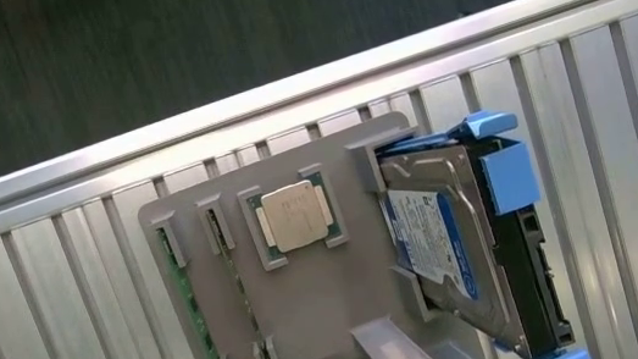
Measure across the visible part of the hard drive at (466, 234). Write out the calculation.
True size ≈ 10.2 cm
Edge pixels: (440, 146), (499, 343)
Apparent size = sqrt((499 - 440)^2 + (343 - 146)^2) = 206 px
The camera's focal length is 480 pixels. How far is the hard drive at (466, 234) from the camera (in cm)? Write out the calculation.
Depth = focal length * true size / apparent size = 480 * 10.2 / 206 = 23.8 cm
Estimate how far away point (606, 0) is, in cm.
35.5
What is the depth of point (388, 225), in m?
0.343
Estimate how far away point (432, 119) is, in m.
0.354
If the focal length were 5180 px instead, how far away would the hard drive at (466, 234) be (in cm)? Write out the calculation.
Depth = focal length * true size / apparent size = 5180 * 10.2 / 206 = 256.5 cm
